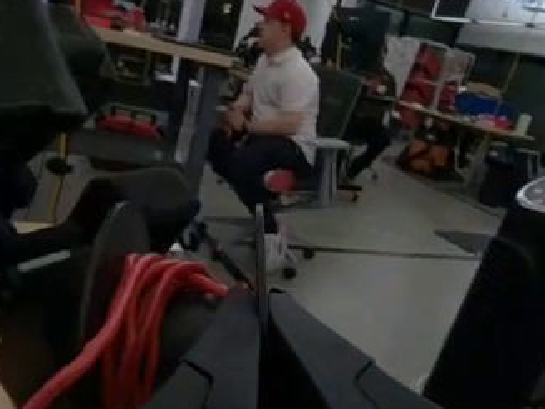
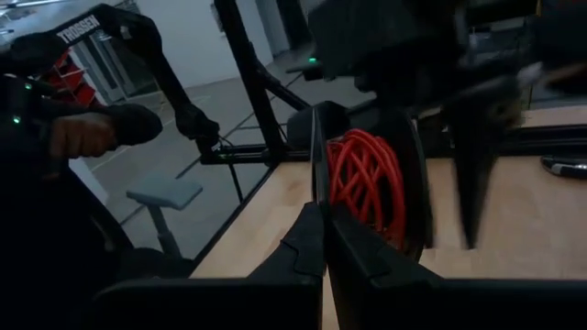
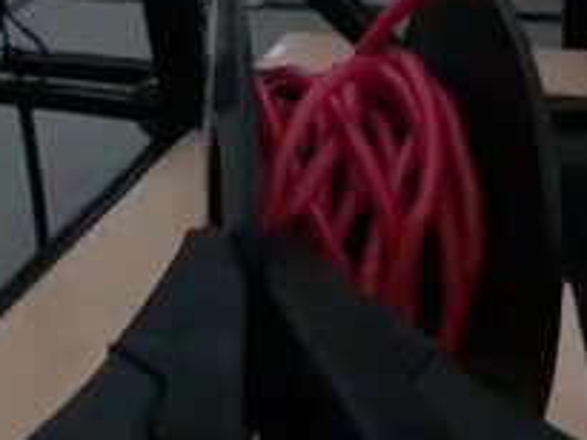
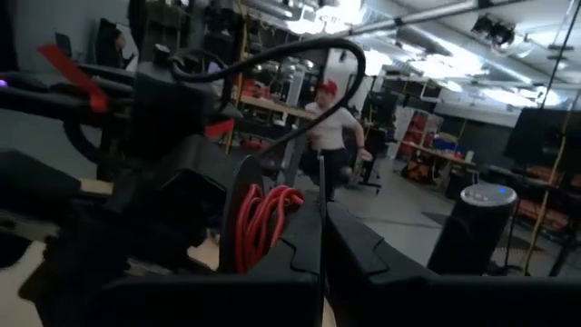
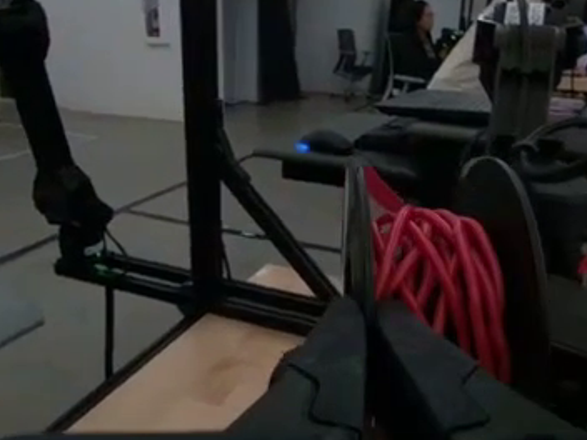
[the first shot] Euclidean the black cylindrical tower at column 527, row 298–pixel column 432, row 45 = 5.4 m.
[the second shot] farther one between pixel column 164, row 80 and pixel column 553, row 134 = Pixel column 164, row 80.
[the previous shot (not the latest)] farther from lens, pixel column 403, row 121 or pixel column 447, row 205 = Pixel column 403, row 121.
